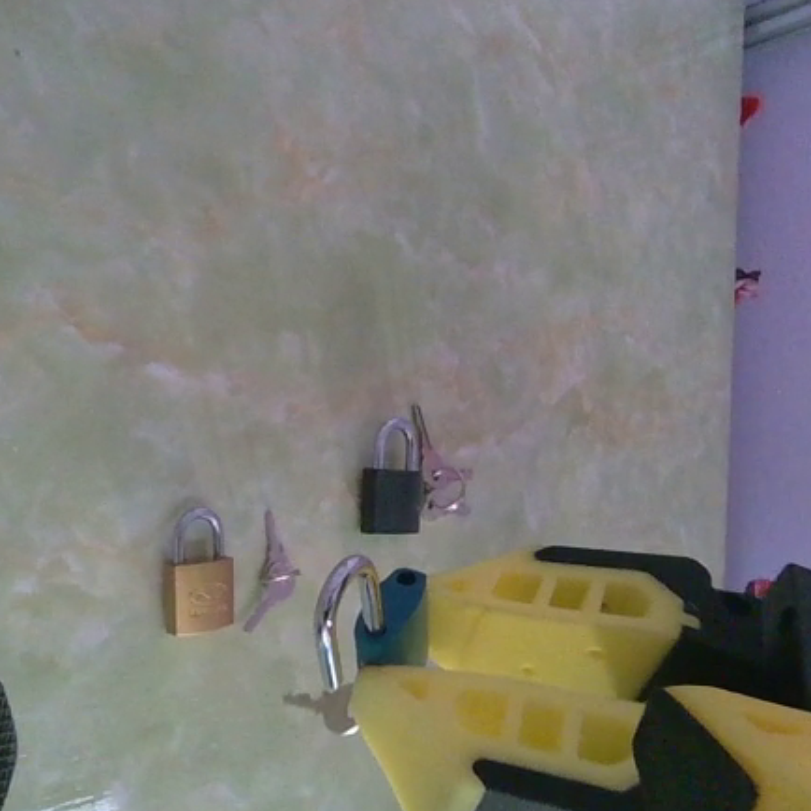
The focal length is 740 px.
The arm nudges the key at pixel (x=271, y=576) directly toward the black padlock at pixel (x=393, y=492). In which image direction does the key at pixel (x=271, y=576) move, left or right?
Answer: Right
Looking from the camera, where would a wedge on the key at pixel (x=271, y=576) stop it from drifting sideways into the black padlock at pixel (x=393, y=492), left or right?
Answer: Right
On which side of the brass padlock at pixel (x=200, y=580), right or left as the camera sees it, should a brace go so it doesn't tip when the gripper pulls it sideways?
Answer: Right
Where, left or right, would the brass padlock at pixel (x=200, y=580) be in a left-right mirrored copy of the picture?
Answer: Right
